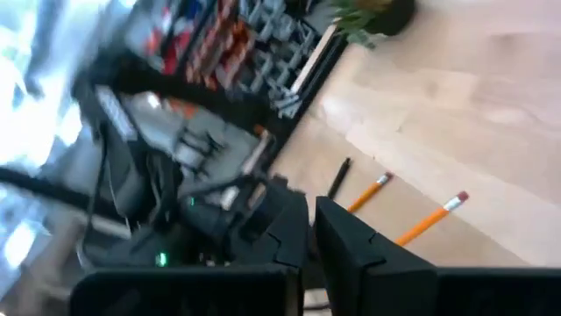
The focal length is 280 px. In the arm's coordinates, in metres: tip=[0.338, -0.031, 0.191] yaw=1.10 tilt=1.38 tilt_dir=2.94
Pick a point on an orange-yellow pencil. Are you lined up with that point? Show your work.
Orange-yellow pencil: at (439, 214)
Where the gripper would land if lowered vertically: below the picture
Offset right in the picture: about -0.026 m
Offset up in the picture: about 0.107 m
Picture right, in the arm's axes = (cos(yaw), sin(yaw)) = (cos(1.10), sin(1.10)) = (0.454, 0.891)
Picture up, in the arm's axes = (-sin(yaw), cos(yaw)) = (-0.891, 0.454)
Move = offset right * picture right + offset up * picture up = -0.026 * (0.454, 0.891) + 0.107 * (-0.891, 0.454) = (-0.107, 0.025) m
Goal = tip + move = (0.338, -0.031) + (-0.107, 0.025) = (0.231, -0.006) m
Distance to move = sqrt((-0.107)^2 + 0.025^2) = 0.110 m
Lined up (within 0.02 m)? 0.110 >= 0.02, so no
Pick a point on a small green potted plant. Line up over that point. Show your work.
Small green potted plant: at (365, 17)
Where the gripper would land if lowered vertically: below the picture
Offset right in the picture: about 0.049 m
Offset up in the picture: about 0.413 m
Picture right, in the arm's axes = (cos(yaw), sin(yaw)) = (cos(1.10), sin(1.10)) = (0.454, 0.891)
Picture up, in the arm's axes = (-sin(yaw), cos(yaw)) = (-0.891, 0.454)
Move = offset right * picture right + offset up * picture up = 0.049 * (0.454, 0.891) + 0.413 * (-0.891, 0.454) = (-0.346, 0.231) m
Goal = tip + move = (0.338, -0.031) + (-0.346, 0.231) = (-0.008, 0.200) m
Distance to move = sqrt((-0.346)^2 + 0.231^2) = 0.416 m
Lined up before the move (within 0.02 m)? 0.416 >= 0.02, so no
